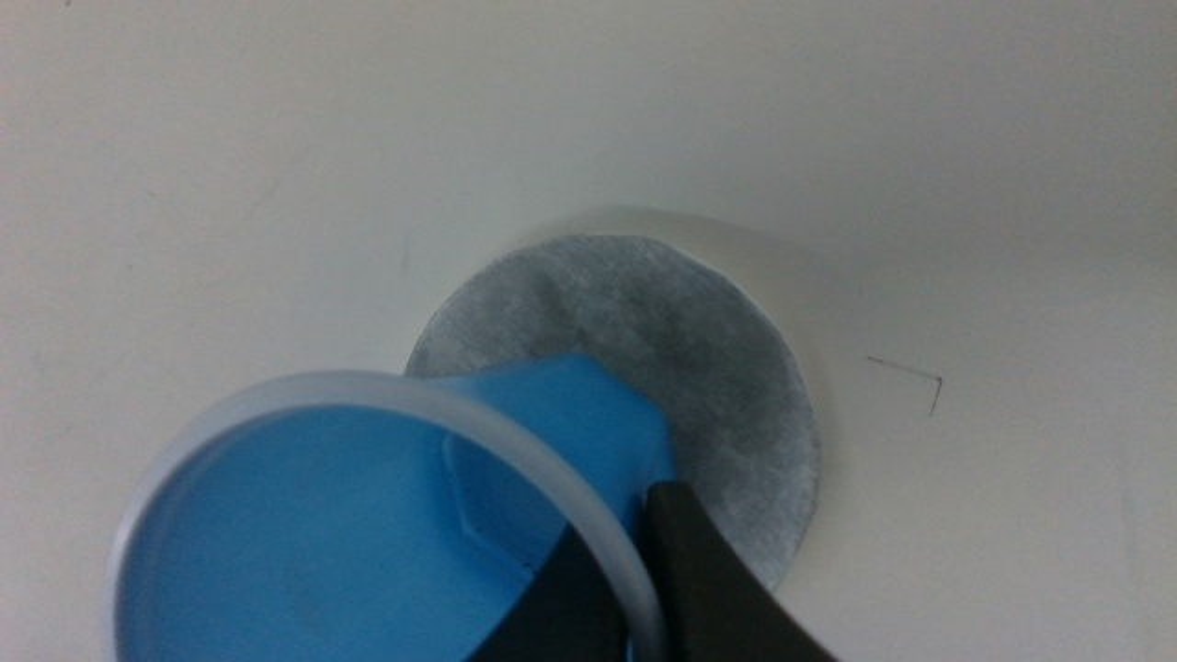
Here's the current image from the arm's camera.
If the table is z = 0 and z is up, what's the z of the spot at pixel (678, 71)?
It's 0.0 centimeters up.
